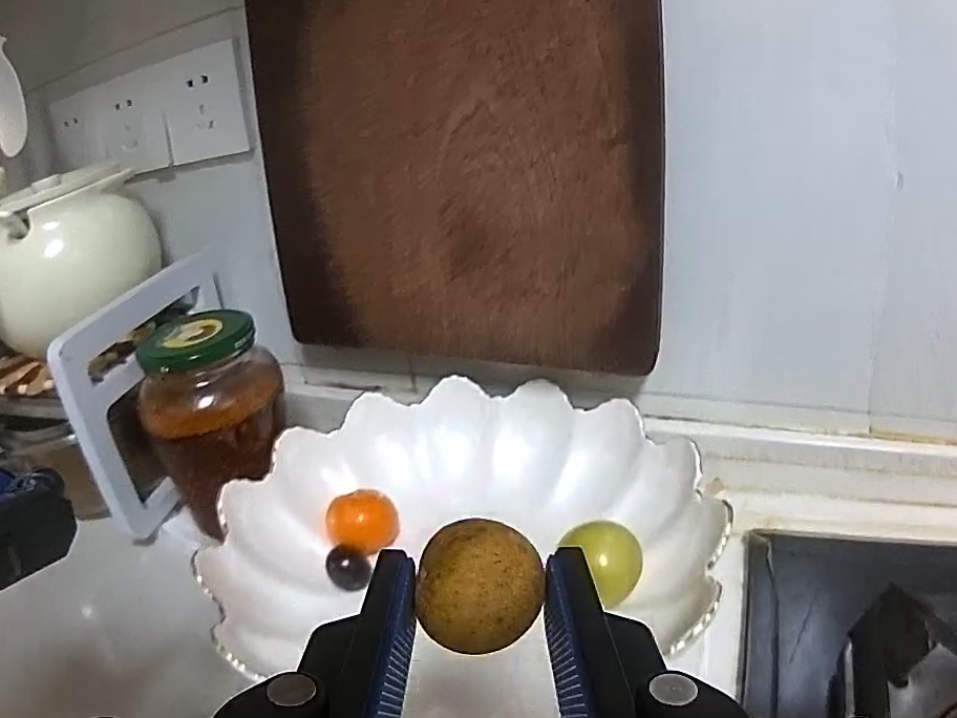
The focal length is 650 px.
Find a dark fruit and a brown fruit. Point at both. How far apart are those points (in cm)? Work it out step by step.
Dark fruit: at (351, 568), depth ≈ 36.4 cm
Brown fruit: at (479, 568), depth ≈ 11.3 cm
Offset across the image ≈ 10.4 cm
Depth offset = 36.4 - 11.3 = 25.1 cm
Distance = √(offset across the image² + depth offset²) = √(10.4² + 25.1²) = 27.2 cm
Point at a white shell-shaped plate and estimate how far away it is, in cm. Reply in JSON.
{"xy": [536, 464], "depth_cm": 44.1}
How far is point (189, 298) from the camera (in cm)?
47.6
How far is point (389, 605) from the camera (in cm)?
10.2
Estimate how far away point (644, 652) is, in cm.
9.0
